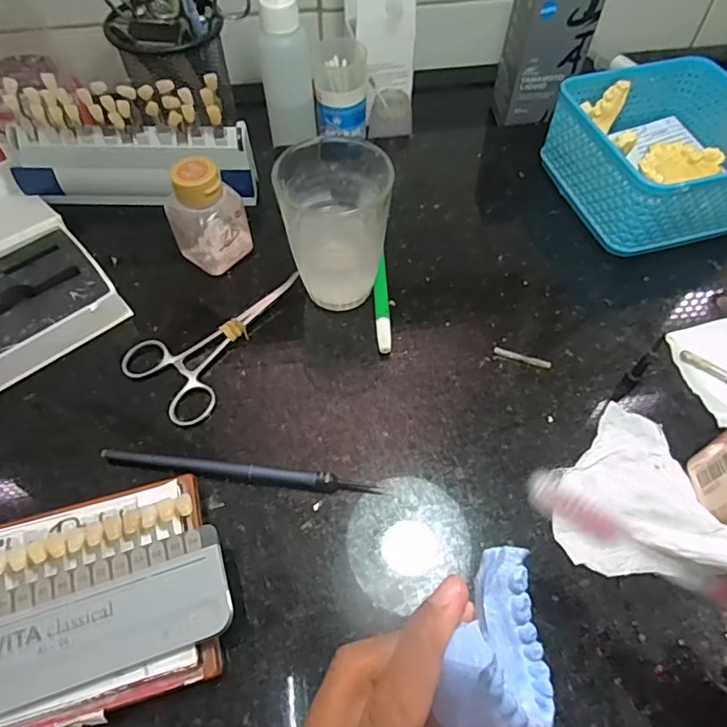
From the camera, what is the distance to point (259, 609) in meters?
0.263

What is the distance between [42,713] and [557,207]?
1.423ft

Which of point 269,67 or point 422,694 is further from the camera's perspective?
point 269,67

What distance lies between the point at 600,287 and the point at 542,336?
2.50 inches

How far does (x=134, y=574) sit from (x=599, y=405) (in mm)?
267

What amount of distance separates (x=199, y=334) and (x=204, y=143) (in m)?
0.138

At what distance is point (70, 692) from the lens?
227mm

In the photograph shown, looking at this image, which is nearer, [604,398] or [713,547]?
[713,547]

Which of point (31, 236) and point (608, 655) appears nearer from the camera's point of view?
point (608, 655)

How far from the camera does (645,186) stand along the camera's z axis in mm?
343

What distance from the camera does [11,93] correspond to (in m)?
0.349

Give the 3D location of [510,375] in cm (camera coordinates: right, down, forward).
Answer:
(9.2, 0.7, 33.7)

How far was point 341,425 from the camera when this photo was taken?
1.040 feet

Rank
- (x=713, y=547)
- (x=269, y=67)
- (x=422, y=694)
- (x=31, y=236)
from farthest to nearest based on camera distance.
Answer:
(x=269, y=67), (x=31, y=236), (x=713, y=547), (x=422, y=694)

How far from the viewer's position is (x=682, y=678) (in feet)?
0.813

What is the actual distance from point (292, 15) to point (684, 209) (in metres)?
0.304

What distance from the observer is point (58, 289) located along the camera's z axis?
343 mm

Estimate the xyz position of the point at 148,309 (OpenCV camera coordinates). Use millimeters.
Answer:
(-144, -36, 362)

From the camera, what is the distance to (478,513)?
289mm

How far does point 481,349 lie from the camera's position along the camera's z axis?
1.138ft

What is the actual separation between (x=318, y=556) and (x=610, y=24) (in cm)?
57.2

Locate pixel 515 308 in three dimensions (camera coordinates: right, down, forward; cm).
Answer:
(10.3, -3.7, 36.4)

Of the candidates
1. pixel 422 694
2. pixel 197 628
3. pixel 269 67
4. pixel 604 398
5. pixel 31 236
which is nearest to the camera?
pixel 422 694
